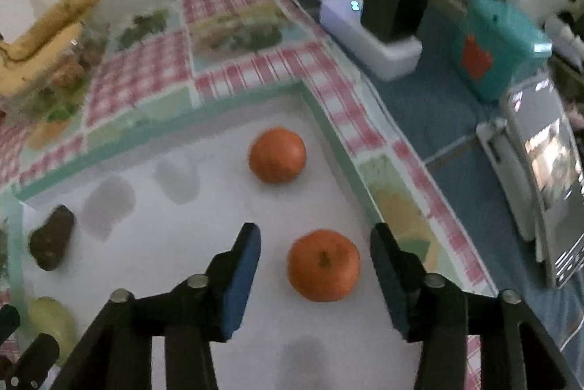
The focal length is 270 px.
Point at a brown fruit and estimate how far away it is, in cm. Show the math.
Position in the image: (323, 260)
Edges: (287, 265), (360, 265)
Size in the image = 360 - 287 = 73 px
Physical size ~ 3.7 cm
Distance from the camera = focal length * physical size / size in the image = 270 * 3.7 / 73 = 13.7 cm
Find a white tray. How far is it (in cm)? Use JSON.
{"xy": [335, 364], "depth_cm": 12.5}
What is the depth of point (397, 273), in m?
0.083
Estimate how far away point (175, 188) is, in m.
0.176
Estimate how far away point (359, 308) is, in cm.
14.2
